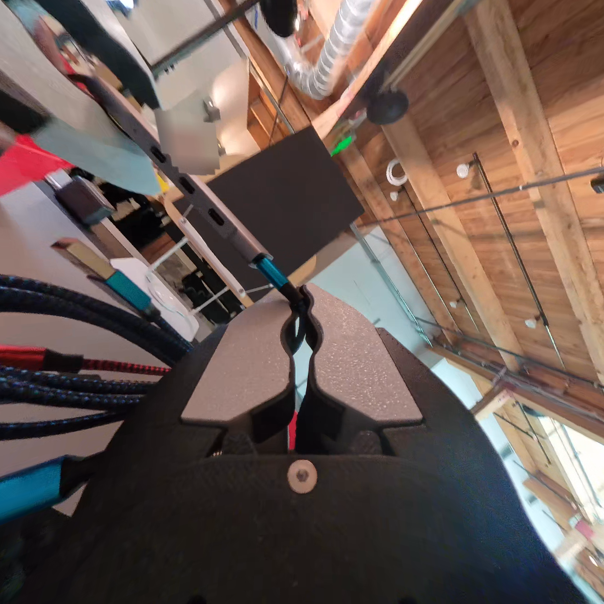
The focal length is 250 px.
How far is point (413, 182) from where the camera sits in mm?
3165

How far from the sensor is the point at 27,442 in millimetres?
191

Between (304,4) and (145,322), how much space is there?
375.5 cm

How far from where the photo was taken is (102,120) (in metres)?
0.109

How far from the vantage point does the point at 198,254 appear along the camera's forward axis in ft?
6.181

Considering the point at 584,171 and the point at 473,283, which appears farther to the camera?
the point at 473,283

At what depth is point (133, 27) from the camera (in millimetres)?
3745

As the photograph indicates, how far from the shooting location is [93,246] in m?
0.486

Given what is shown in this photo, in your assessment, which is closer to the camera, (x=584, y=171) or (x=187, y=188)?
(x=187, y=188)

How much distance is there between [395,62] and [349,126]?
1364mm

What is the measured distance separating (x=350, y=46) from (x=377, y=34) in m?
0.800

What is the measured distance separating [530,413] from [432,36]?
16.668ft

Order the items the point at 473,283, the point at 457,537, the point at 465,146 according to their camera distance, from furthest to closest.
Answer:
1. the point at 473,283
2. the point at 465,146
3. the point at 457,537

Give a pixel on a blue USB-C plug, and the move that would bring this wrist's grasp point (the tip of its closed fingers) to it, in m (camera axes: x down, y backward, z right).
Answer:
(271,272), offset (-0.004, 0.037, -0.013)

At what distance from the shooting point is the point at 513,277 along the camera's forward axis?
3.292 meters

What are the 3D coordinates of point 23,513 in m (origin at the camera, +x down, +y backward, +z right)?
(0.059, -0.071, -0.078)

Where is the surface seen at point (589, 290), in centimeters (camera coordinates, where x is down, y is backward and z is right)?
(-10.8, -246.2, 278.8)

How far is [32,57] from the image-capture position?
0.087 m

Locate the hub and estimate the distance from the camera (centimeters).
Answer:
(209,209), 10.6 centimeters
